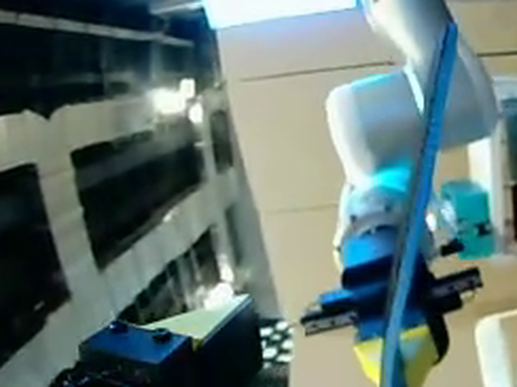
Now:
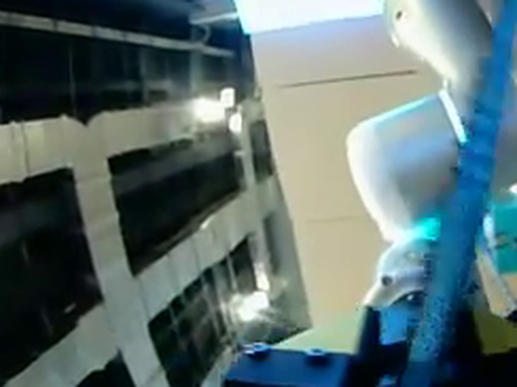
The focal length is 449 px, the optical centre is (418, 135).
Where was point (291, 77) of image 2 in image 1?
[252, 70]
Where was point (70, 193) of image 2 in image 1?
[35, 189]
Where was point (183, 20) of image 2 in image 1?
[143, 10]
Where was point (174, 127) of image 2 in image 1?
[135, 119]
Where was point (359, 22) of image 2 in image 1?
[319, 17]
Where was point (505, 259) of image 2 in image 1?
[467, 242]
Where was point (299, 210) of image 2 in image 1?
[264, 200]
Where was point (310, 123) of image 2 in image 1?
[272, 114]
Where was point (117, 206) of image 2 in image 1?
[81, 201]
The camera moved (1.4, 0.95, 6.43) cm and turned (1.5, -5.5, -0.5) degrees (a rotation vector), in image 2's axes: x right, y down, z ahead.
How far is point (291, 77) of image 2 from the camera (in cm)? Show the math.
Same point in image 1: (252, 70)
Lens distortion: too large to triangulate
Depth by eye ≈ 217.1 cm
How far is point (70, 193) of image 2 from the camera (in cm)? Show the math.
Same point in image 1: (35, 189)
Lens distortion: too large to triangulate
Depth by eye ≈ 330.6 cm
